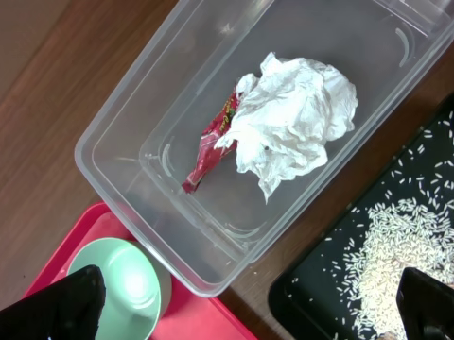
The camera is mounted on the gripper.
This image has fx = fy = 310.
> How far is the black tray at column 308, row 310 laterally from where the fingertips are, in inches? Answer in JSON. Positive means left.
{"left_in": -2.3}
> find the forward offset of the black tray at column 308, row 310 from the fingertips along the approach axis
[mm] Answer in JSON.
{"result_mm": 153}
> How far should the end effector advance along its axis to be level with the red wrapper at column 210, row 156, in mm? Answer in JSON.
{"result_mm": 233}
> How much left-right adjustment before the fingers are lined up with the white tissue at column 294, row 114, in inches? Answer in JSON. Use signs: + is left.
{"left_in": -1.6}
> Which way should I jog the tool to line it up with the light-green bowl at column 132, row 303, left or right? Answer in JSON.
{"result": "left"}
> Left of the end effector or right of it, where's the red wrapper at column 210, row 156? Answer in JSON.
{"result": "left"}
